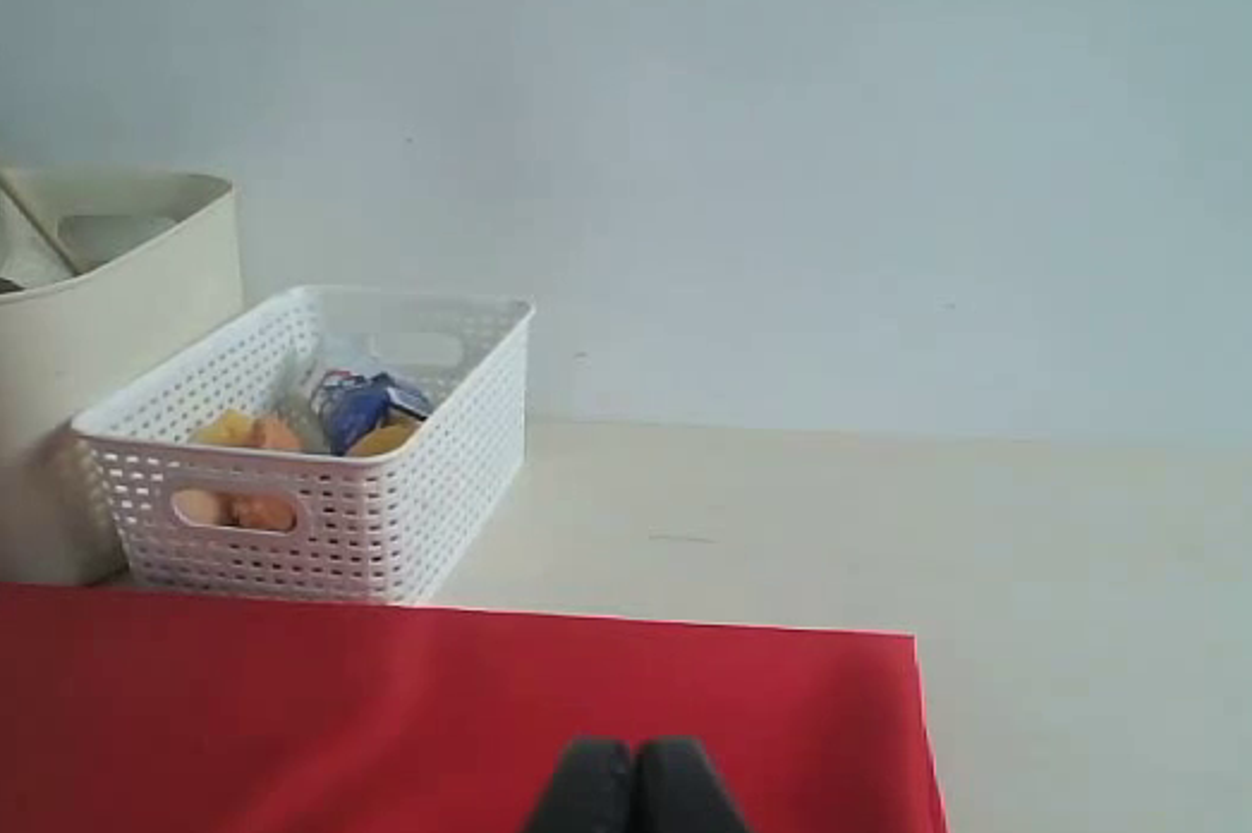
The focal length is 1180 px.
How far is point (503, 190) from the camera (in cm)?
65.8
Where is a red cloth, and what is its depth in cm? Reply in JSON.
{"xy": [175, 829], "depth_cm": 39.1}
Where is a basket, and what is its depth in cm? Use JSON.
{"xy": [386, 520], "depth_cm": 48.2}
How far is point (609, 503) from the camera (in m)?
0.621
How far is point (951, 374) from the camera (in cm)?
67.4
